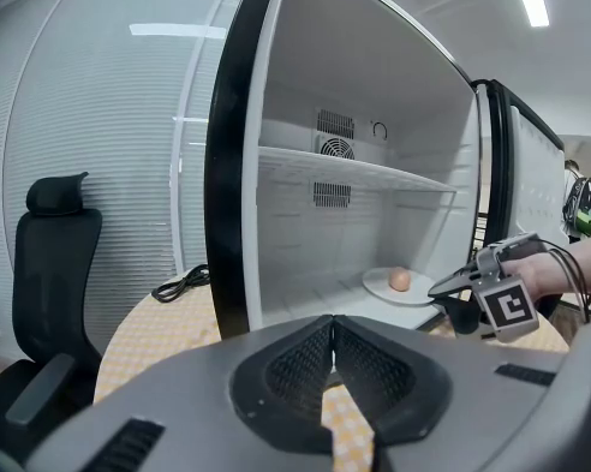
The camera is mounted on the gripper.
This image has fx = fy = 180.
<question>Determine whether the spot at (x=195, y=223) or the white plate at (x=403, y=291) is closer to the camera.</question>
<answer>the white plate at (x=403, y=291)</answer>
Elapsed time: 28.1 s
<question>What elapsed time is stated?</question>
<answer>The stated elapsed time is 28.1 seconds.</answer>
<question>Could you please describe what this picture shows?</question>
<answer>The picture shows a small open refrigerator containing an egg on a white plate, with a gripper in the foreground, a hand with a marker-bearing device on the right, and a black office chair on the left.</answer>
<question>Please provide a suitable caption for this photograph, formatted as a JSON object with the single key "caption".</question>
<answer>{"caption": "An egg on a white plate inside an open refrigerator, seen from a gripper-mounted camera"}</answer>
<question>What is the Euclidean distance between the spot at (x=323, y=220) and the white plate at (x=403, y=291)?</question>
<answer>207 mm</answer>
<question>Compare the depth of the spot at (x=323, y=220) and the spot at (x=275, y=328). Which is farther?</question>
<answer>the spot at (x=323, y=220)</answer>
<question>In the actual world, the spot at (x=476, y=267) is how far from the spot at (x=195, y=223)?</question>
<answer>935 mm</answer>
